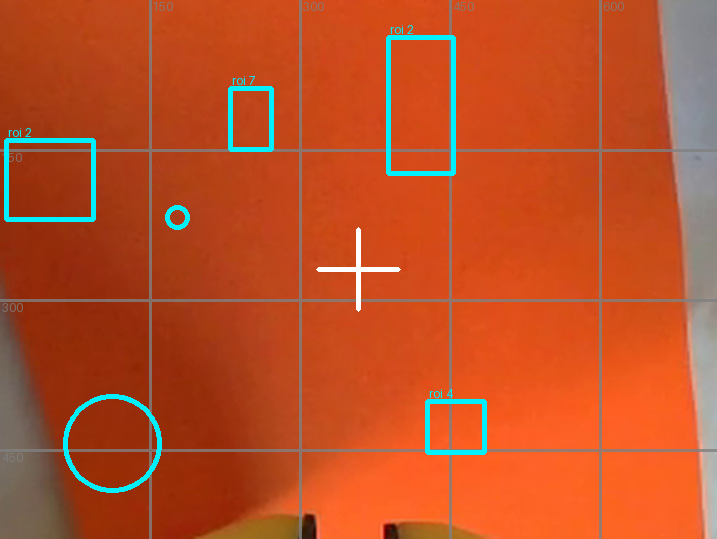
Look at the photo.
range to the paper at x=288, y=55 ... 4 in
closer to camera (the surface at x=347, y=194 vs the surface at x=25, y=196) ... the surface at x=25, y=196
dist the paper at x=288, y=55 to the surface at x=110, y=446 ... 2 in
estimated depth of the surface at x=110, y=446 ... 4 in
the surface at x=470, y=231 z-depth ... 5 in
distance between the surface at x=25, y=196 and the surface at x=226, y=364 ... 1 in
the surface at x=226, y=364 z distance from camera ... 4 in
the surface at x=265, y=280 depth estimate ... 4 in
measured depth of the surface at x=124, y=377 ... 4 in
